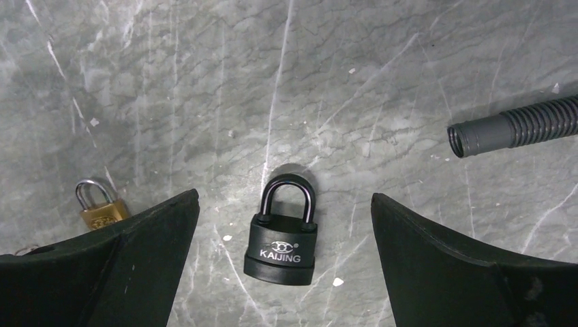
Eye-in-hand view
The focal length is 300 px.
Sliding the grey corrugated tube away from the black padlock? Push it left or right, as the camera sees it?
Options: left | right
Answer: right
Rotating the image by a half turn, which half holds the grey corrugated tube, left or right?
Options: left | right
Answer: left
If the photo were flipped upside down, which of the black padlock or the grey corrugated tube would end up nearer the top edge?
Options: the black padlock | the grey corrugated tube
Answer: the black padlock
